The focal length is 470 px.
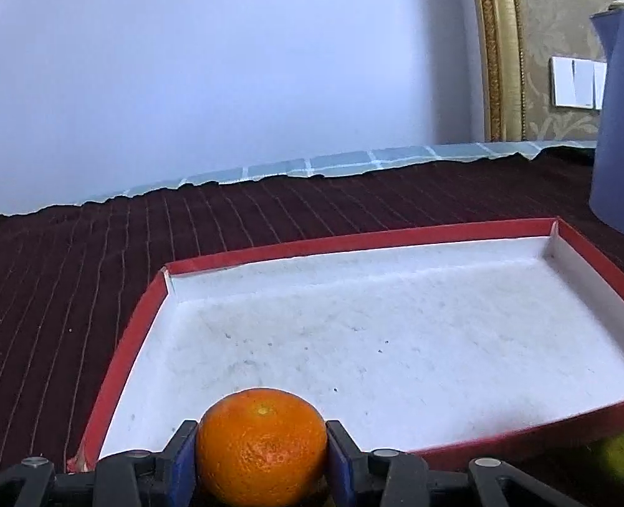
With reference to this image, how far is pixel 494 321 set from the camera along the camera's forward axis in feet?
0.944

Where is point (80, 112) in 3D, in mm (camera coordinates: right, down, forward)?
(-482, -318, 883)

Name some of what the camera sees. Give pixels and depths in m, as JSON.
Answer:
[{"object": "dark striped cloth", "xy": [29, 292], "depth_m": 0.402}]

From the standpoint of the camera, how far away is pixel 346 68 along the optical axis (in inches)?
33.12

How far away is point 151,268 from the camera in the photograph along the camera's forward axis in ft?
1.350

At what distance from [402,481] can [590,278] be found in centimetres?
28.5

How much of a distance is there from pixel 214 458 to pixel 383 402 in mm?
137

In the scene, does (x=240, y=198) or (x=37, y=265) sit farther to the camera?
(x=240, y=198)

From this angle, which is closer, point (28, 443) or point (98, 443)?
point (98, 443)

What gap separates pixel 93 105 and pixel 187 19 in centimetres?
27.2

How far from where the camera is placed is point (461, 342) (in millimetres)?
272

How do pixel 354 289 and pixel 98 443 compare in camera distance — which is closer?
pixel 98 443

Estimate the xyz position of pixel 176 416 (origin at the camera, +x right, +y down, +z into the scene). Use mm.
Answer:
(-75, 90, 241)

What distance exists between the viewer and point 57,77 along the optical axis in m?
0.843

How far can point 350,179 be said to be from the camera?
556 mm

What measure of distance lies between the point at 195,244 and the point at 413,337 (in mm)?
247

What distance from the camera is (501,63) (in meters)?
0.706

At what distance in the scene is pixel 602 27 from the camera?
1.156 feet
